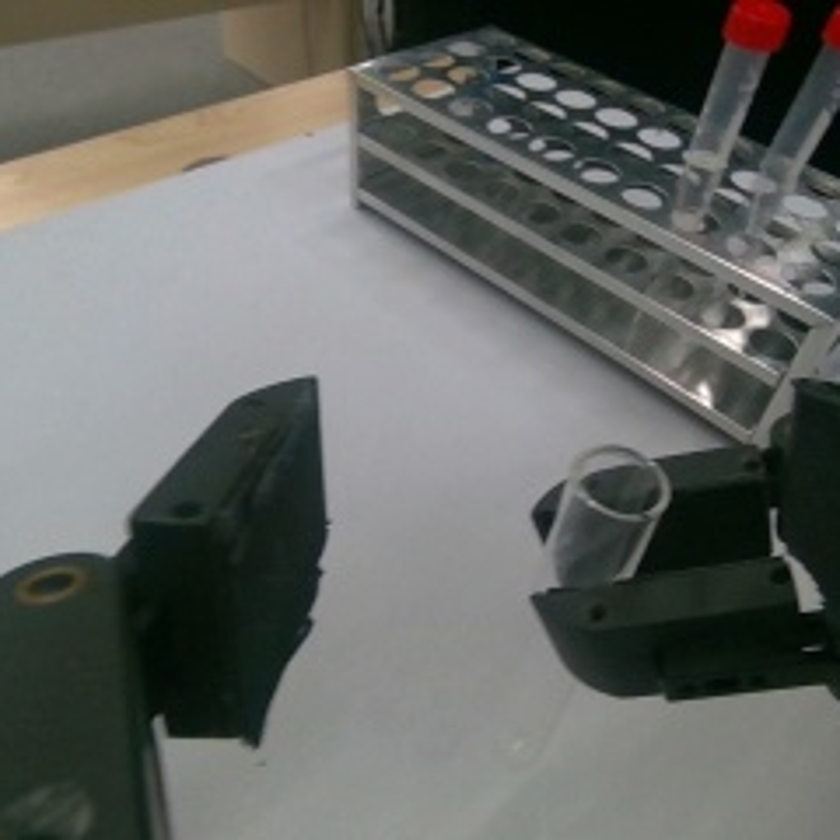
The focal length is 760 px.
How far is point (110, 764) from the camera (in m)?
0.05
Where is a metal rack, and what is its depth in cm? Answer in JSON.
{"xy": [516, 152], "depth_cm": 31.1}
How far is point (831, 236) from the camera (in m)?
0.29
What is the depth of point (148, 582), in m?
0.07
